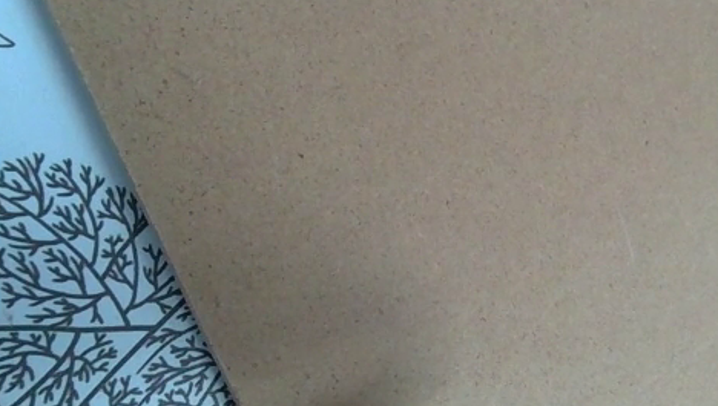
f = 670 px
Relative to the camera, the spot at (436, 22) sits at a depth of 123 millimeters.
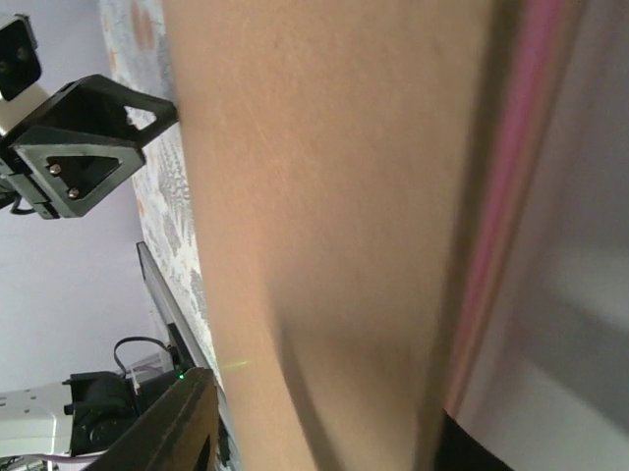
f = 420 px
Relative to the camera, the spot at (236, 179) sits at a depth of 230 millimeters.
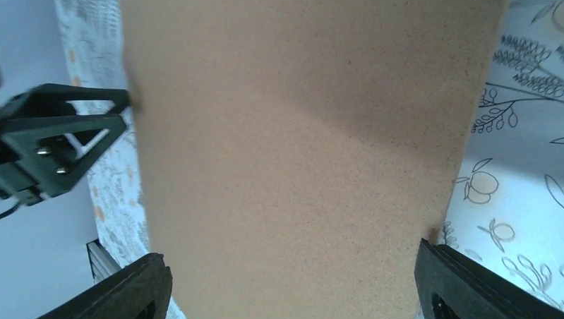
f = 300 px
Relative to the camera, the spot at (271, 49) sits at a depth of 171 millimeters.
